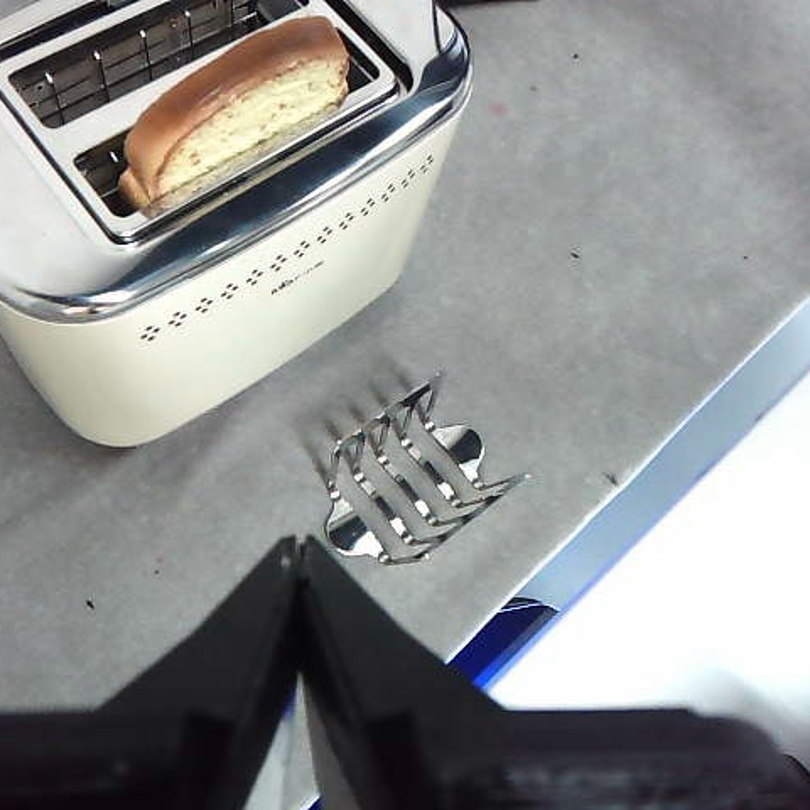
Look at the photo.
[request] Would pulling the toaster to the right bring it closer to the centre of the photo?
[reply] Yes.
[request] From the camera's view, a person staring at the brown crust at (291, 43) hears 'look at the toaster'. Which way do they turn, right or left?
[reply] Left.
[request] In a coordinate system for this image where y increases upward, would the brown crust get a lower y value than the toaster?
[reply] No.
